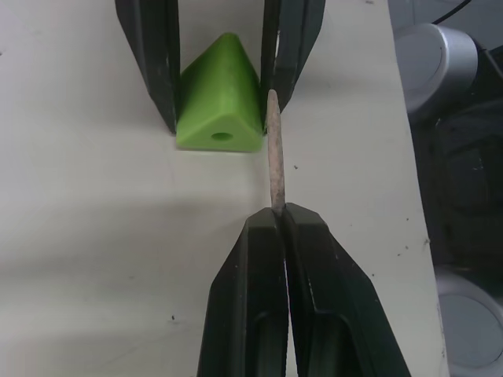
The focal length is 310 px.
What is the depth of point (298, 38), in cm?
9.1
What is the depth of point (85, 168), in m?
0.11
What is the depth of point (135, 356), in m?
0.10
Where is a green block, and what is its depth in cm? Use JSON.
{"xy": [218, 119], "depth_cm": 9.2}
